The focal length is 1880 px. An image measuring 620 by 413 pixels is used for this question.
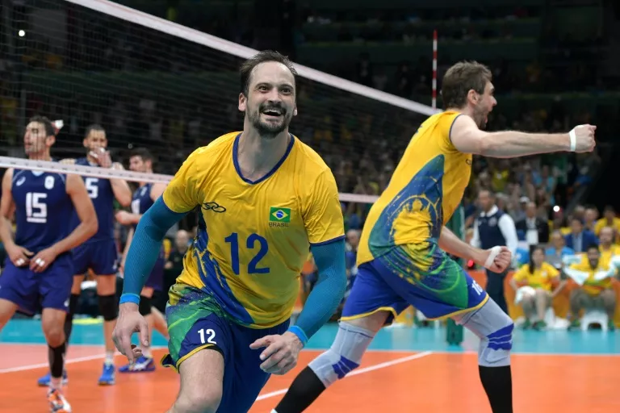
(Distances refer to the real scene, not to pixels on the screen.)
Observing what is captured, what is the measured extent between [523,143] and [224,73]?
104ft

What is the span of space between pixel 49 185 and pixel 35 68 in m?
9.19

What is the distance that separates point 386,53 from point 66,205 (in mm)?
38997

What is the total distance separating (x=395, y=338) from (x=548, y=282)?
12.9 feet

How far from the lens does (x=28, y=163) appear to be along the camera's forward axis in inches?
521

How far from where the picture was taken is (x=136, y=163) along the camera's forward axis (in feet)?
58.9

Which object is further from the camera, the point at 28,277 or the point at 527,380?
the point at 527,380

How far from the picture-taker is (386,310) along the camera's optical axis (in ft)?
38.0

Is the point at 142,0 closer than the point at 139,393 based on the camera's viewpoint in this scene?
No

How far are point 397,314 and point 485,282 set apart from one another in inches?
716

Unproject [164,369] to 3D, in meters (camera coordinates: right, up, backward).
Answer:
(-1.52, -1.70, -19.67)

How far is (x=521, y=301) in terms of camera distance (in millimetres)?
30266

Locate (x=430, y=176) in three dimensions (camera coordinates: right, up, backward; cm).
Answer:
(72, 18, -1127)

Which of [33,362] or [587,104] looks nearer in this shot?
[33,362]

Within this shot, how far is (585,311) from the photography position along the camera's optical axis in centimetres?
3019

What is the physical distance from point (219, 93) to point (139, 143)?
20.1m

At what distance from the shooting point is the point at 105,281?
1837 centimetres

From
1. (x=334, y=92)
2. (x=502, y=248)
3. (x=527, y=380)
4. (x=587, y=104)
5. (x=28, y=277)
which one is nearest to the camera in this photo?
(x=502, y=248)

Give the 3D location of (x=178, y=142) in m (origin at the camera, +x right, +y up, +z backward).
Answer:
(-1.79, 0.87, -25.50)

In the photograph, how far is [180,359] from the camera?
779cm

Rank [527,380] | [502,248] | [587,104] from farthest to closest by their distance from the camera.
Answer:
[587,104] > [527,380] > [502,248]

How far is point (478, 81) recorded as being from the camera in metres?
11.6

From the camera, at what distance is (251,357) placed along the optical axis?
8344 millimetres
